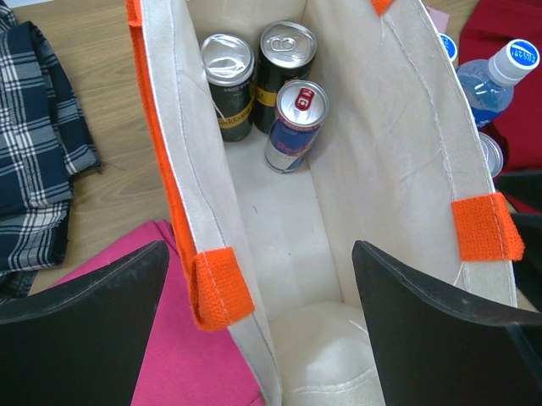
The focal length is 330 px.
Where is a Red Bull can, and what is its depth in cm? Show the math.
Pixel: (301, 107)
Edges: (274, 122), (317, 131)
Size in the image = sqrt((317 - 274)^2 + (131 - 122)^2) = 44 px
True size: about 4.3 cm
Distance = focal length * true size / size in the image = 330 * 4.3 / 44 = 32.2 cm
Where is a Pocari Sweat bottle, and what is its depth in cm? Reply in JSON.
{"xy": [488, 80], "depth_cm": 29.2}
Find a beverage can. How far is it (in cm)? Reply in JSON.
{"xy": [226, 55], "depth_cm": 30.6}
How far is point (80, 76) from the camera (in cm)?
44.4
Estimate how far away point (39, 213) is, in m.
0.379
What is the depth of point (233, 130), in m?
0.405
